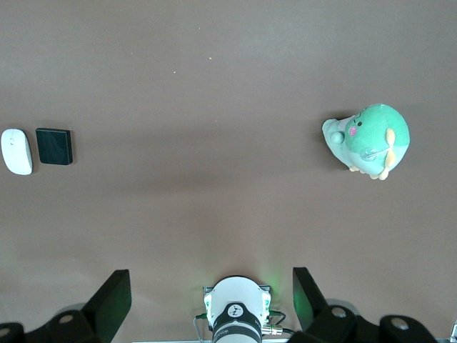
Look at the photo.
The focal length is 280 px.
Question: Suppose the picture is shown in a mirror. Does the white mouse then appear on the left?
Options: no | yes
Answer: no

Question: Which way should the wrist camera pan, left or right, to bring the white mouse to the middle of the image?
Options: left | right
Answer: left

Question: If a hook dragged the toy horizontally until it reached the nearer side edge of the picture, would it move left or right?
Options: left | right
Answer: right

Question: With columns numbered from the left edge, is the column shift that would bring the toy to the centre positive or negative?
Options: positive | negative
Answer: negative

